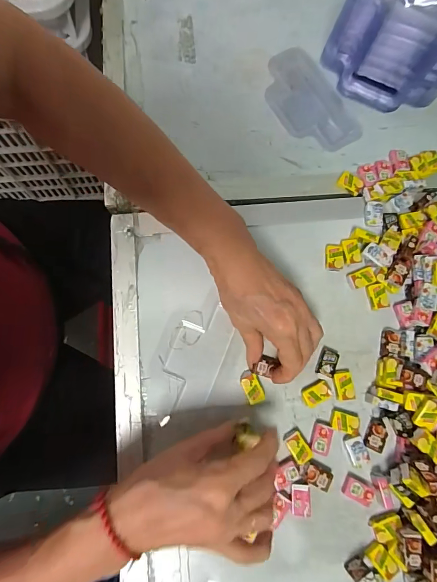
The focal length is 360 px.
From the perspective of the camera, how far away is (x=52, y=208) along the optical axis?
49.4 centimetres

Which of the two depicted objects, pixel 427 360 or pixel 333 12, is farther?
pixel 333 12

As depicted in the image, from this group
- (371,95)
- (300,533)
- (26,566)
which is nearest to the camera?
(26,566)

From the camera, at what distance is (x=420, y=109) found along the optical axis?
43.2 centimetres

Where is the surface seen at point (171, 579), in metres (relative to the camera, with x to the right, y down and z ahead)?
(-0.043, 0.245, 0.317)

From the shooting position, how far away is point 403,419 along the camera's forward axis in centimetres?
34.1

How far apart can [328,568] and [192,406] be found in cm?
18.3

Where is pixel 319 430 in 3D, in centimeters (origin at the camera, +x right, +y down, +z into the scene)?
(9.2, 12.8, 34.6)

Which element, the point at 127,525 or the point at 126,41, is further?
the point at 126,41

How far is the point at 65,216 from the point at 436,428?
0.503m

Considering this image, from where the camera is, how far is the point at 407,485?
323 mm

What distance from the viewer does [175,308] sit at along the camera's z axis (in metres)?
0.365

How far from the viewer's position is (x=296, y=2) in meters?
0.436

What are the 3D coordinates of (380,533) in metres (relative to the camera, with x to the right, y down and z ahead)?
(0.141, 0.213, 0.335)

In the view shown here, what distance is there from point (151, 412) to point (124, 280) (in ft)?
0.433

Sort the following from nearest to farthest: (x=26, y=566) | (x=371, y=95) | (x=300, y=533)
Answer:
1. (x=26, y=566)
2. (x=300, y=533)
3. (x=371, y=95)

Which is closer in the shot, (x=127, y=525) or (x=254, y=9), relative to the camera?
(x=127, y=525)

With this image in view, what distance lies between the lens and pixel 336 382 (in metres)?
0.356

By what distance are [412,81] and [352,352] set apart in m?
0.294

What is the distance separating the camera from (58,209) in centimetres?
49.8

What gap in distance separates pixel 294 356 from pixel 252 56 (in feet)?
1.177

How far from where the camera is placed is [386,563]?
33.4 cm

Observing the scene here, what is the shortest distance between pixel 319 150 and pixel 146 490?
38.0 cm
